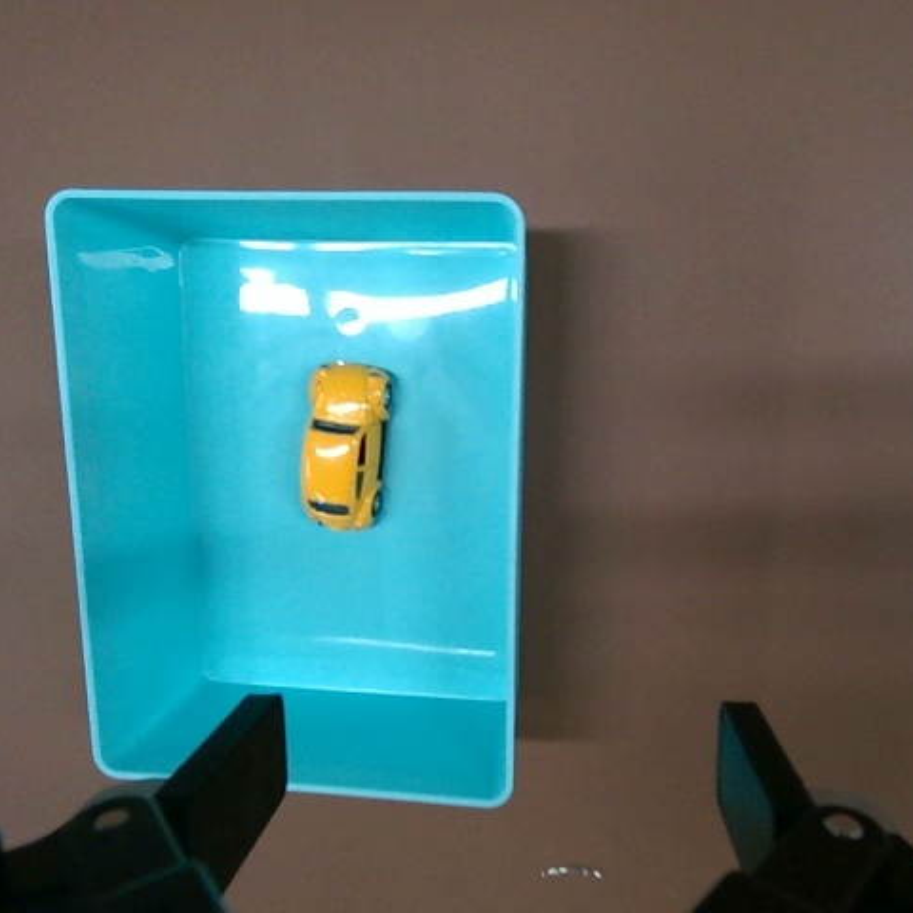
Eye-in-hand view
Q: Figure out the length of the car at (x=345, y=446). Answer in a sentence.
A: I make the car at (x=345, y=446) about 10.3 cm.
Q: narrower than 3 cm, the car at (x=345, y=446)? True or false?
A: False
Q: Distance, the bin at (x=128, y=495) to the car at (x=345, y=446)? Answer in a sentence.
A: My estimate is 12.9 cm.
